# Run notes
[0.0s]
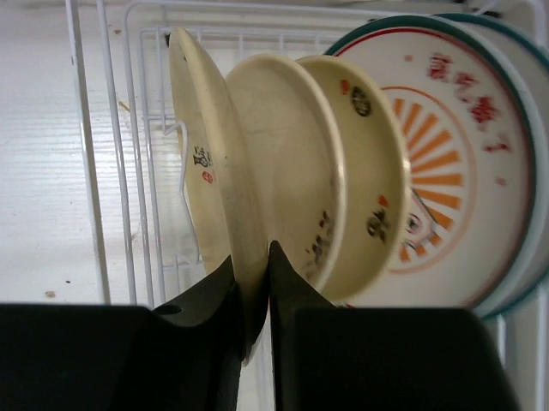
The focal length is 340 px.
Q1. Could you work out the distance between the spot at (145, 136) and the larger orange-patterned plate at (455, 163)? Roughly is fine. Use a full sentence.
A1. The actual distance between the spot at (145, 136) and the larger orange-patterned plate at (455, 163) is close to 9 inches.

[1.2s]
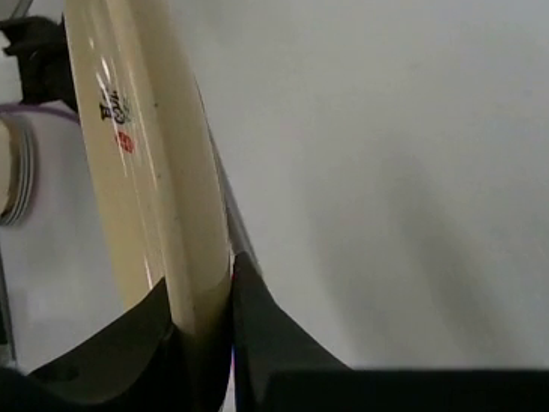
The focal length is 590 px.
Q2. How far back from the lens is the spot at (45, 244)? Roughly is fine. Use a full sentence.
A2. The camera sees the spot at (45, 244) at a depth of 32 inches.

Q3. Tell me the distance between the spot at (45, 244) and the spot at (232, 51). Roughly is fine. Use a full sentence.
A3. A straight line from the spot at (45, 244) to the spot at (232, 51) would be 17 inches long.

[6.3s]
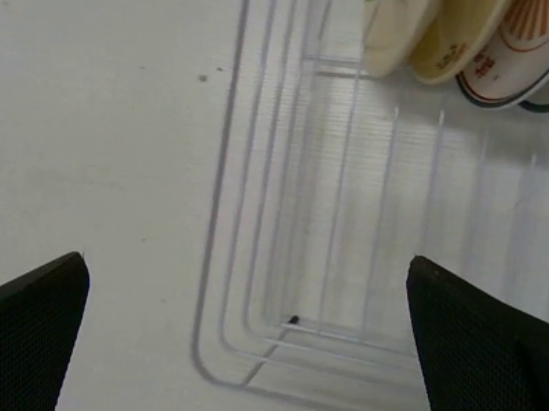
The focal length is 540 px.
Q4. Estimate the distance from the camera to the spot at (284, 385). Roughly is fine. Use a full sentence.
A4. Along the camera's viewing axis, the spot at (284, 385) is 16 inches out.

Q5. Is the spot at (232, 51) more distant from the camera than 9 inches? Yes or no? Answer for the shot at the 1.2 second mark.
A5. Yes

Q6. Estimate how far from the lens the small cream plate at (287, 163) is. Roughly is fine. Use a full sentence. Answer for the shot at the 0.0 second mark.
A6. From where the picture was taken, the small cream plate at (287, 163) is about 7 inches away.

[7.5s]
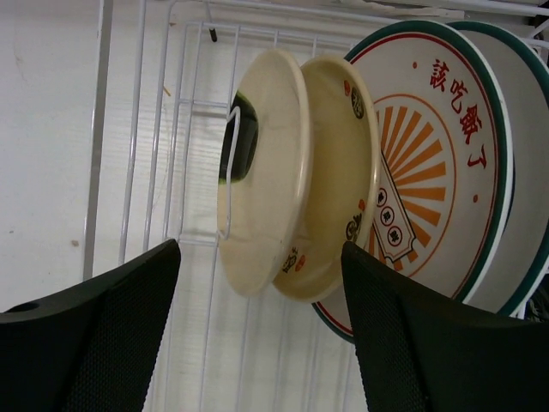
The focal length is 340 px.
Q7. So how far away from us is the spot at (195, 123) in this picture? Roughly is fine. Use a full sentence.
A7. From the lens, the spot at (195, 123) is about 11 inches away.

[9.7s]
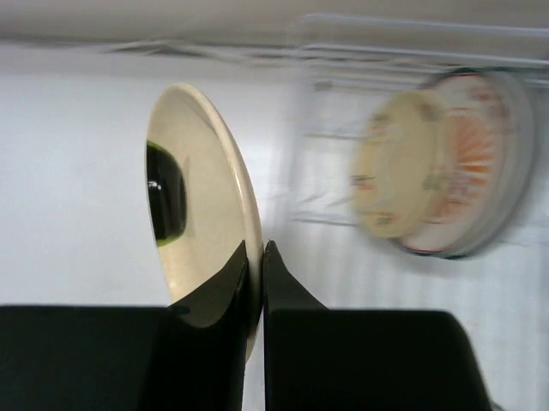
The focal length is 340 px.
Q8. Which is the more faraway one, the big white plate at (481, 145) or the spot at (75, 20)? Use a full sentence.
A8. Depth comparison of the big white plate at (481, 145) and the spot at (75, 20): the farther is the spot at (75, 20).

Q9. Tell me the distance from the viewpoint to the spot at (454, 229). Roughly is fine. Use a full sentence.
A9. The range from the camera to the spot at (454, 229) is 12 inches.

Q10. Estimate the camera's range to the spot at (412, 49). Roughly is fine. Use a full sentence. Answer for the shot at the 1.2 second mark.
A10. Measured from the camera, the spot at (412, 49) is 16 inches away.

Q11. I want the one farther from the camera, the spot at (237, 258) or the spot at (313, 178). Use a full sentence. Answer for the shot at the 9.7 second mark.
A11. Measured from the camera, the farther of the spot at (237, 258) and the spot at (313, 178) is the spot at (313, 178).

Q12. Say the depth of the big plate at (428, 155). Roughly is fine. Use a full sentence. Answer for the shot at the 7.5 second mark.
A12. The estimated depth of the big plate at (428, 155) from the camera is 7 inches.

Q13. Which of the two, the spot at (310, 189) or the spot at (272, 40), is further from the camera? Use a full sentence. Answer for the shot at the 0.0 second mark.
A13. Comparing the spot at (272, 40) and the spot at (310, 189), the more distant object is the spot at (272, 40).

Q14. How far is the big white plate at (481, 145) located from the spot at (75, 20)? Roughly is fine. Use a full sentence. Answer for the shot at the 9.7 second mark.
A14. The big white plate at (481, 145) and the spot at (75, 20) sit about 21 inches from each other.

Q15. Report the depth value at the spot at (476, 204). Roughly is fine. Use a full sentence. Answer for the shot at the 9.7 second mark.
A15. The distance between the lens and the spot at (476, 204) is 11 inches.

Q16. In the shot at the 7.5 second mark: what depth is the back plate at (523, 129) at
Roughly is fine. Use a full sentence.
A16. The depth of the back plate at (523, 129) is 5 inches.

